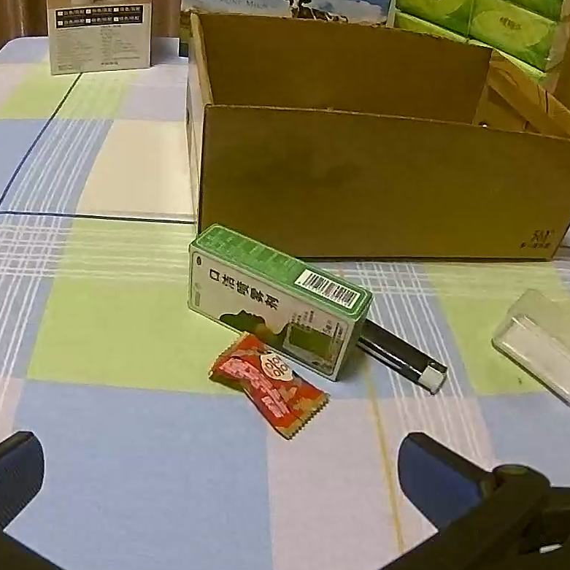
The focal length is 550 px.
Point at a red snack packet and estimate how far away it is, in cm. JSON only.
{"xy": [269, 385], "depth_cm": 31.8}
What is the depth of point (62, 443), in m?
0.295
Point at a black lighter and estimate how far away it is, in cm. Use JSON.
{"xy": [403, 357], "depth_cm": 34.7}
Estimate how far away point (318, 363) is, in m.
0.337
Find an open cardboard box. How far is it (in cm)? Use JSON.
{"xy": [382, 183], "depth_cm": 37.2}
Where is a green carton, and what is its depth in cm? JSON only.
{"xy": [271, 301], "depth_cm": 33.0}
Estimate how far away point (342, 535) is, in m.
0.267
